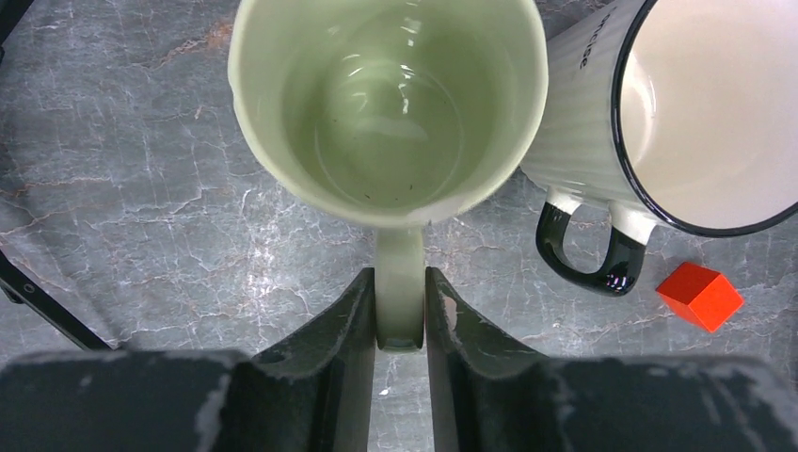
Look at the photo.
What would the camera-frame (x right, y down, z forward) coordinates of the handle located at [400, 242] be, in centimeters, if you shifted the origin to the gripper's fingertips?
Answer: 0.0, -1.4, -2.7
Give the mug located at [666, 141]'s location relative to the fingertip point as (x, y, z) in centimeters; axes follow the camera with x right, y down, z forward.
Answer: 13.2, -6.1, 5.1
